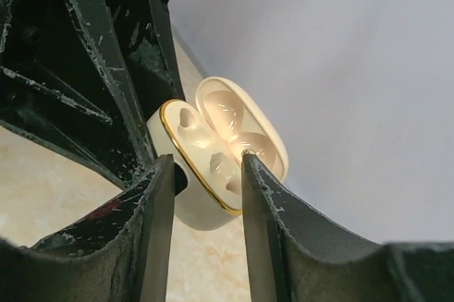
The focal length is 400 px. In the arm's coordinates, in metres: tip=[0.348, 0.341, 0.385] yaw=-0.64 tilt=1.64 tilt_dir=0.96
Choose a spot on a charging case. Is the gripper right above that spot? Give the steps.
Charging case: pixel (206, 133)
Where the gripper would land: (204, 168)
Error right in the picture ≈ 0.000 m
Error up in the picture ≈ 0.015 m
Picture right, in the arm's axes = (cos(yaw), sin(yaw)) = (cos(-0.64), sin(-0.64)) = (0.802, -0.597)
Picture up, in the arm's axes = (-sin(yaw), cos(yaw)) = (0.597, 0.802)
Move = error right × picture right + error up × picture up = 0.000 × (0.802, -0.597) + 0.015 × (0.597, 0.802) = (0.009, 0.012) m
Goal = tip + move = (0.348, 0.341) + (0.009, 0.012) = (0.357, 0.353) m
Distance to move = √(0.009² + 0.012²) = 0.015 m
Lined up (within 0.02 m)? 0.015 < 0.02, so yes
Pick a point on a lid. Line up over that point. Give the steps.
Lid: pixel (231, 112)
Where the gripper would land: (204, 168)
Error right in the picture ≈ 0.009 m
Error up in the picture ≈ 0.025 m
Picture right, in the arm's axes = (cos(yaw), sin(yaw)) = (cos(-0.64), sin(-0.64)) = (0.802, -0.597)
Picture up, in the arm's axes = (-sin(yaw), cos(yaw)) = (0.597, 0.802)
Move = error right × picture right + error up × picture up = 0.009 × (0.802, -0.597) + 0.025 × (0.597, 0.802) = (0.022, 0.015) m
Goal = tip + move = (0.348, 0.341) + (0.022, 0.015) = (0.370, 0.356) m
Distance to move = √(0.022² + 0.015²) = 0.027 m
Lined up before moving (within 0.02 m)? 0.027 ≥ 0.02, so no
